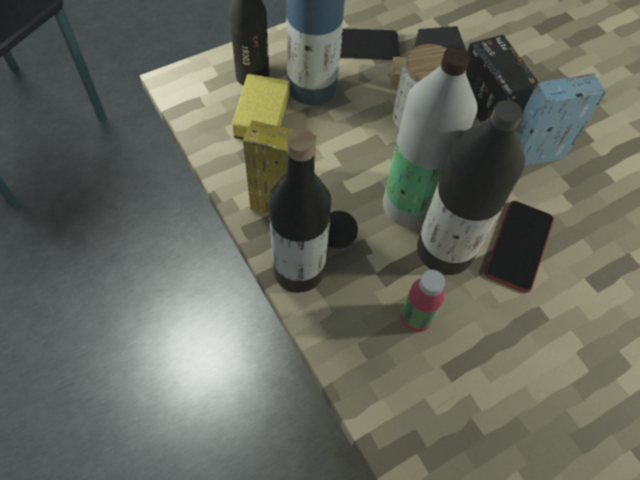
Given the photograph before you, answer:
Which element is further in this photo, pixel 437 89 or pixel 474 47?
pixel 474 47

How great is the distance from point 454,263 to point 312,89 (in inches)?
15.05

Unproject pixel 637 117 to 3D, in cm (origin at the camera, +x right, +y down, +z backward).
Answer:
(55.8, -21.5, -107.4)

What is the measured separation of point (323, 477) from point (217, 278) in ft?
1.942

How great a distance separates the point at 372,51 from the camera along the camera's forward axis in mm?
1117

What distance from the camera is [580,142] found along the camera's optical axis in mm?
1041

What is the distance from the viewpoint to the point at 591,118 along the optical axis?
1.069 meters

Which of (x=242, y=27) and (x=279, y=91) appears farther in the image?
(x=279, y=91)

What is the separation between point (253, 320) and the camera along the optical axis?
5.348ft

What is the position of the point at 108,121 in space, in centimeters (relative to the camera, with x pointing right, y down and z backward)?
(-67.2, -37.6, -194.1)

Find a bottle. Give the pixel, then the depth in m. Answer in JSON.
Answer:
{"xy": [472, 191], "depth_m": 0.722}

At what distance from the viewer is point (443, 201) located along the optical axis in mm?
779

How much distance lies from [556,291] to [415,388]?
26.5cm

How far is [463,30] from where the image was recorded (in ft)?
3.824

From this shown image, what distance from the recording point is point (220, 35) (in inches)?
84.63

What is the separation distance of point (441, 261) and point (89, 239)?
1189 mm

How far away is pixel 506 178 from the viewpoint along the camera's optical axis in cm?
70.2

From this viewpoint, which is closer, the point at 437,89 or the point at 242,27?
the point at 437,89
